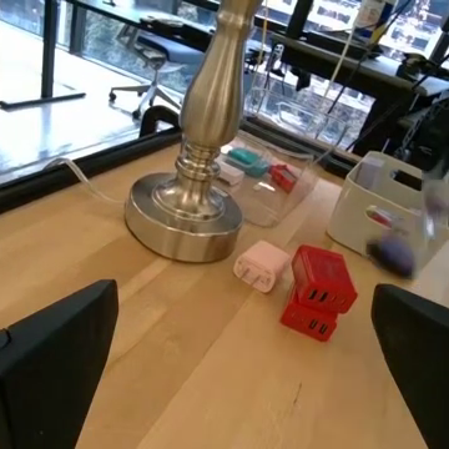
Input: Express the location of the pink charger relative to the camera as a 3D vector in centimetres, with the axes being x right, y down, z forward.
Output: (5.4, 3.4, 39.5)
